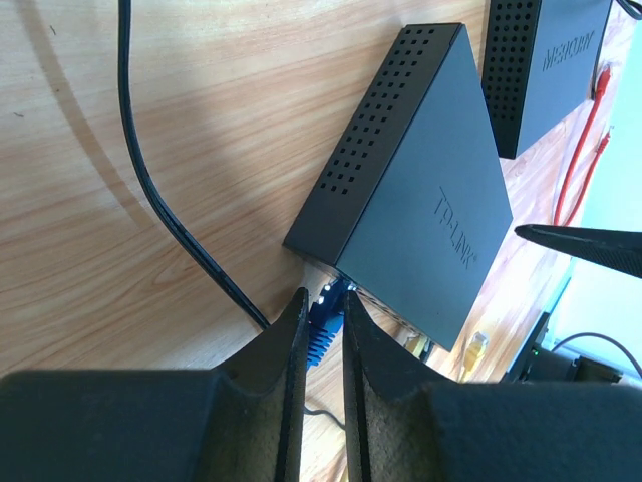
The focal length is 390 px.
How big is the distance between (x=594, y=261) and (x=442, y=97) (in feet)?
0.307

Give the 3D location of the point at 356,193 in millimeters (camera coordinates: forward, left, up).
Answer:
(130, -10, 17)

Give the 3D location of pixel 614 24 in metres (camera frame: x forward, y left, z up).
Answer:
(0.428, -0.316, 0.242)

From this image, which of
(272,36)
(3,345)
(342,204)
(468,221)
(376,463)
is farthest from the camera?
(468,221)

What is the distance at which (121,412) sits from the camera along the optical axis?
0.031m

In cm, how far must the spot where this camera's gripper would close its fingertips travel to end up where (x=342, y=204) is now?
3.8

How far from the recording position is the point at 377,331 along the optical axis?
0.324ft

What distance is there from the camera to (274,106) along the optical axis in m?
0.118

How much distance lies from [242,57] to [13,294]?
0.257ft

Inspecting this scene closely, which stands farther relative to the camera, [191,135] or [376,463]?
[191,135]

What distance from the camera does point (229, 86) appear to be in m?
0.105

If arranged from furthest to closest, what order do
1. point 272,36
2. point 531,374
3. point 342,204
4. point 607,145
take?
1. point 607,145
2. point 531,374
3. point 342,204
4. point 272,36

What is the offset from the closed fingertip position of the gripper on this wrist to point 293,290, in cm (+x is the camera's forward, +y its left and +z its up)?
(0.3, 1.2, 0.2)

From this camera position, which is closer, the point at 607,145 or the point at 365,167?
the point at 365,167

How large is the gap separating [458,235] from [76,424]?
7.21 inches

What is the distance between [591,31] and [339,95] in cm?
24.9

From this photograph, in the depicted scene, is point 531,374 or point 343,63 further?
point 531,374

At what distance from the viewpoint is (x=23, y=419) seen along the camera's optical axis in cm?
3.1

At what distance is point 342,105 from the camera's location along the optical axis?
0.461 ft

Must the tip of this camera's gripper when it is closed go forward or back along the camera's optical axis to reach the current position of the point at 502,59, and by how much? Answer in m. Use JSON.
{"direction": "forward", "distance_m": 0.063}

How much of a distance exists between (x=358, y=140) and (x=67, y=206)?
0.303ft

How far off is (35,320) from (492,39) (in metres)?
0.234

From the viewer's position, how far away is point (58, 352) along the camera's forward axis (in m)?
0.092

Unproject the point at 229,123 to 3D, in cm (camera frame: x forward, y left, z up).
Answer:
(10.8, 2.7, 3.3)

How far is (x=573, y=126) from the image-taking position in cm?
43.2

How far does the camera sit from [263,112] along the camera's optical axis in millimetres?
116

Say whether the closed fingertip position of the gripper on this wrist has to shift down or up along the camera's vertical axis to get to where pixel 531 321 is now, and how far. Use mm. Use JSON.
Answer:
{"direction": "down", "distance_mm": 105}
